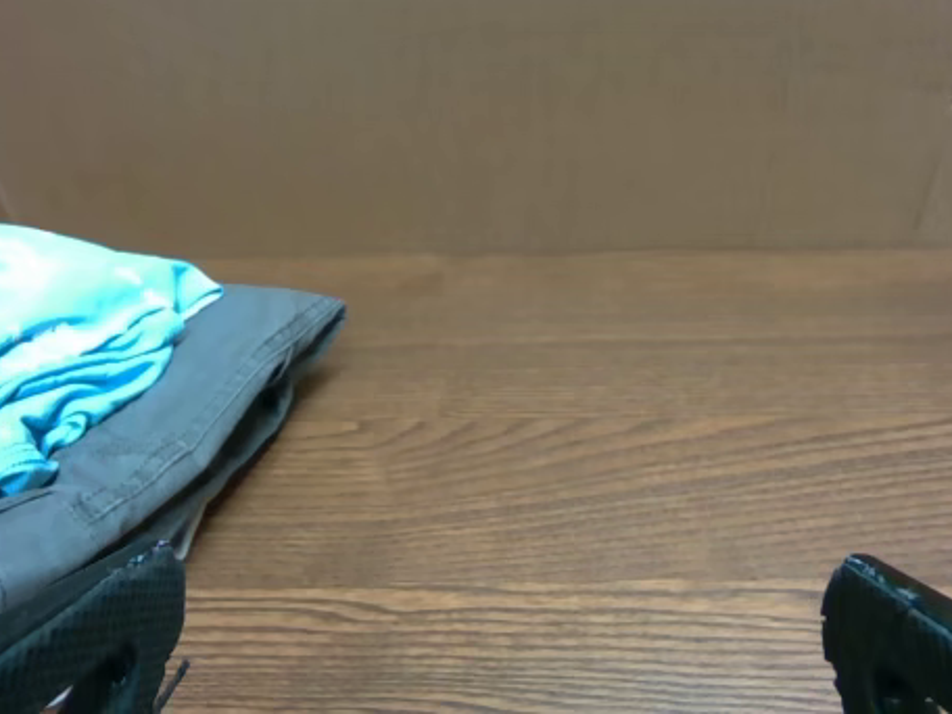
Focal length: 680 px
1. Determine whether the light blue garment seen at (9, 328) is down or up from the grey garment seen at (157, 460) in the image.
Up
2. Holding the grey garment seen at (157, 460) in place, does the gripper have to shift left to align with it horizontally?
Yes
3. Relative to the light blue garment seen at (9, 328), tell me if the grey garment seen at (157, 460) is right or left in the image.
Right
